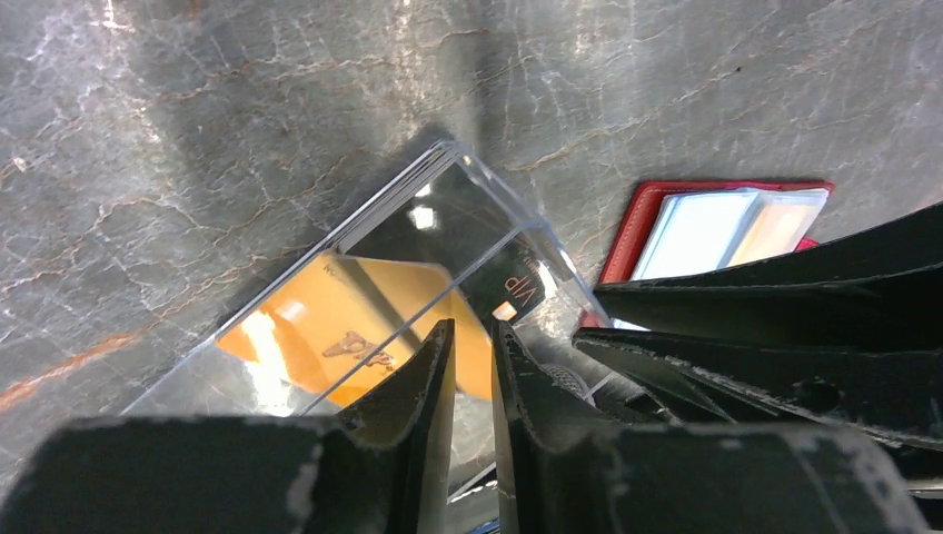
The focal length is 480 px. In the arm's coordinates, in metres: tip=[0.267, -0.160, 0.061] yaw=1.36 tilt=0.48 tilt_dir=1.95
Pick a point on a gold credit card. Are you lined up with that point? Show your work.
Gold credit card: pixel (341, 305)
Spot straight below the gripper: (418, 242)
Gap right in the image ~ -0.033 m
Gap up in the image ~ -0.021 m
Image right, in the arm's axes = (cos(yaw), sin(yaw)) = (cos(1.36), sin(1.36)) = (0.209, 0.978)
Image up, in the arm's axes = (-sin(yaw), cos(yaw)) = (-0.978, 0.209)
Move = gap right * image right + gap up * image up = -0.033 * (0.209, 0.978) + (-0.021) * (-0.978, 0.209) = (0.014, -0.037) m
Target = tip + move = (0.267, -0.160) + (0.014, -0.037) = (0.281, -0.197) m
Length of the move = sqrt(0.014**2 + (-0.037)**2) = 0.040 m
Lined up (within 0.02 m)? 0.040 >= 0.02, so no
